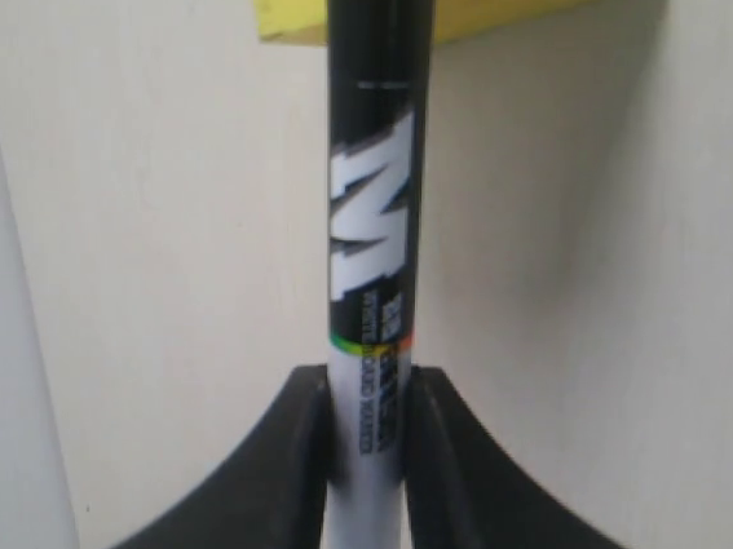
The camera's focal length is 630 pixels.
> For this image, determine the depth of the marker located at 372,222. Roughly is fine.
8cm
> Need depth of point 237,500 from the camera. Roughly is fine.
7cm
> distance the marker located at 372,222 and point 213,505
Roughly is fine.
4cm
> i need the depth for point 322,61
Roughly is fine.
18cm
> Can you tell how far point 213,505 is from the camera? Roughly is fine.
7cm
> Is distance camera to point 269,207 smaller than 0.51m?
yep
